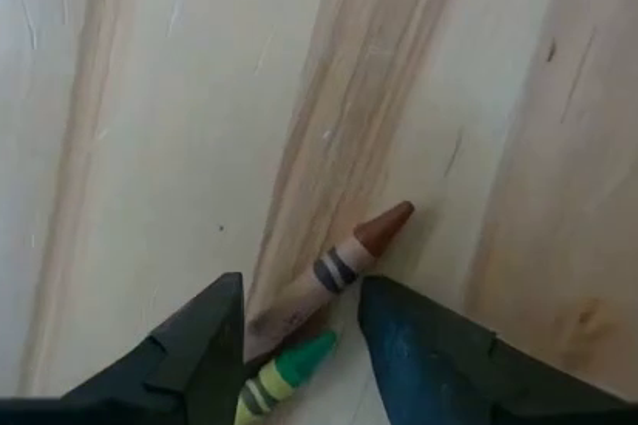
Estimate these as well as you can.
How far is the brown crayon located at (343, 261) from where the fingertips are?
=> 1.3 cm away.
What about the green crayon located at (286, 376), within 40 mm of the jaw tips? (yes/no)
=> Yes
